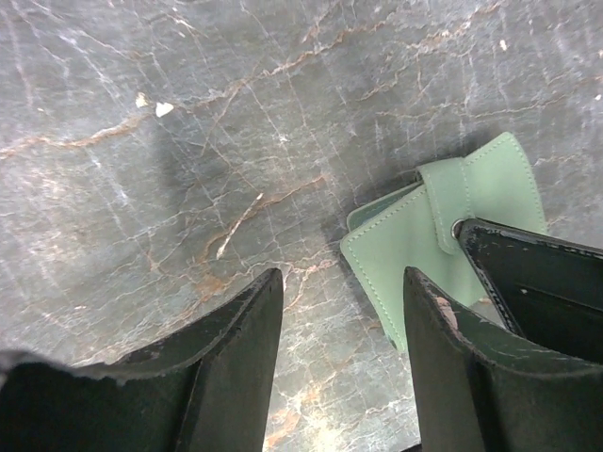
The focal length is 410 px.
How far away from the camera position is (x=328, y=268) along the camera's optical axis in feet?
0.636

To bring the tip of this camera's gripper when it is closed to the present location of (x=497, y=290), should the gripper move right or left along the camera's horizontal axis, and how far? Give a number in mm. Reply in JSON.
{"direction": "right", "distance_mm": 69}

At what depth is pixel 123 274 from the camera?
16.7 cm

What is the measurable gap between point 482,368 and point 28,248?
0.517 ft

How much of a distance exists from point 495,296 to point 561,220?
0.108m

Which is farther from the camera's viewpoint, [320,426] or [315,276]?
[320,426]

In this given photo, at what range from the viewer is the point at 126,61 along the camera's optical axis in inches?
5.90

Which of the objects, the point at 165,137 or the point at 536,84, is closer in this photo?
the point at 165,137

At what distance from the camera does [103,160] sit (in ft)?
0.510

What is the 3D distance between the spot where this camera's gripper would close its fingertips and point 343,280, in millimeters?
50

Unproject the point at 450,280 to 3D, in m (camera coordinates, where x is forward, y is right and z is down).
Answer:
(0.198, 0.075, 0.027)

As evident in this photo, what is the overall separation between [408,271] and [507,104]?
124mm

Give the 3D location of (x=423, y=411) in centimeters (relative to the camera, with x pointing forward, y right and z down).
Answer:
(10.8, 3.4, 5.1)

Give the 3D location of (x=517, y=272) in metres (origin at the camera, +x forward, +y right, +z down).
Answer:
(0.162, 0.091, 0.020)

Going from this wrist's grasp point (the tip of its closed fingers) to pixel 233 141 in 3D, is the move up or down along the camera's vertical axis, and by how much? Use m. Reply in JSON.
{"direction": "up", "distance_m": 0.053}

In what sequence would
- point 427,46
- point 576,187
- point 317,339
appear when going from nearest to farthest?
point 427,46
point 317,339
point 576,187

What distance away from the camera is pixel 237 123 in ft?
0.544

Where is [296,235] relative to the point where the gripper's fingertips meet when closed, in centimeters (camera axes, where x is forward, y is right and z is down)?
(3.6, -1.7, -1.5)

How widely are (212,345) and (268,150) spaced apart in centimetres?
10.4

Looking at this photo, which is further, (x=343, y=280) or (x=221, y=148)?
(x=343, y=280)

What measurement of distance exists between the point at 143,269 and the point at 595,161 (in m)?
0.258

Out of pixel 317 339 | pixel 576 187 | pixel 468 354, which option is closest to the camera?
pixel 468 354

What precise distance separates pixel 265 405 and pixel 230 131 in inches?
4.03

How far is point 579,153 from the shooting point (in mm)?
226

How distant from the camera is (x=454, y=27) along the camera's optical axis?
18.3 cm

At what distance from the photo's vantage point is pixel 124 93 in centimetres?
15.2

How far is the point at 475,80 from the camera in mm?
193
